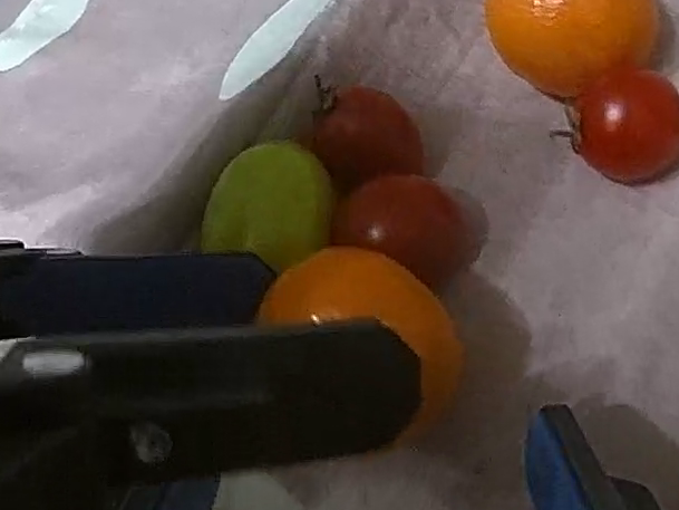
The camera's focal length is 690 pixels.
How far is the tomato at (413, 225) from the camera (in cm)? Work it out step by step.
Physical size ≈ 3.2 cm
Endpoints: (349, 197), (473, 252)
Size in pixels = sqrt((473 - 349)^2 + (252 - 197)^2) = 136 px
Distance from the camera = focal length * physical size / size in pixels = 690 * 3.2 / 136 = 16.2 cm
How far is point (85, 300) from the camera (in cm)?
13.3
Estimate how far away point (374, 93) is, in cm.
17.9
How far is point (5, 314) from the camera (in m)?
0.12
